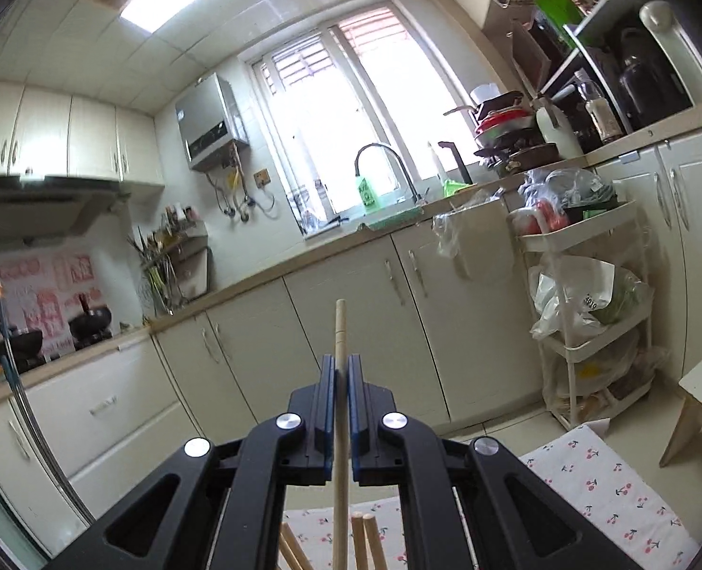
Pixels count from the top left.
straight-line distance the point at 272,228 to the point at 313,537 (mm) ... 1434
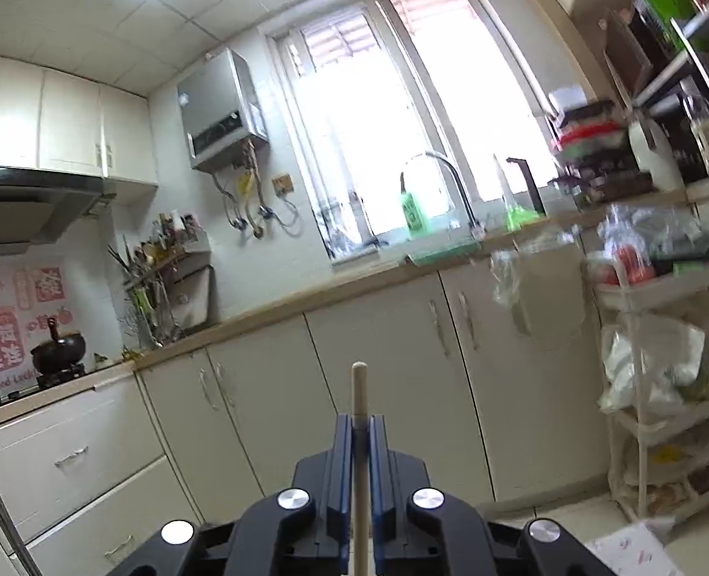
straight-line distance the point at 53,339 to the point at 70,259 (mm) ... 716
